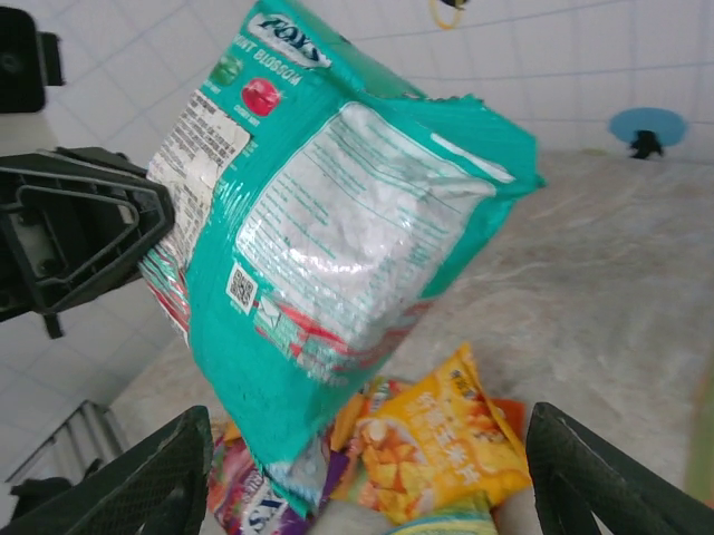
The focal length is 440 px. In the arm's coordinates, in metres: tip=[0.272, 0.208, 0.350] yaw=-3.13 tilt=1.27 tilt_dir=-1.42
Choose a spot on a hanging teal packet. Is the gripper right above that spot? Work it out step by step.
Hanging teal packet: at (335, 223)
Where the gripper would land: below the image
Gap right in the image ~ -0.001 m
Gap up in the image ~ 0.049 m
Image right, in the arm's axes = (cos(yaw), sin(yaw)) = (cos(-3.13), sin(-3.13)) = (-1.000, -0.012)
Image up, in the arm's axes = (-sin(yaw), cos(yaw)) = (0.012, -1.000)
Move = gap right * image right + gap up * image up = -0.001 * (-1.000, -0.012) + 0.049 * (0.012, -1.000) = (0.002, -0.049) m
Target = tip + move = (0.272, 0.208) + (0.002, -0.049) = (0.274, 0.159) m
Length of the move = sqrt(0.002**2 + (-0.049)**2) = 0.049 m
Lined up (within 0.02 m)? 0.049 >= 0.02, so no
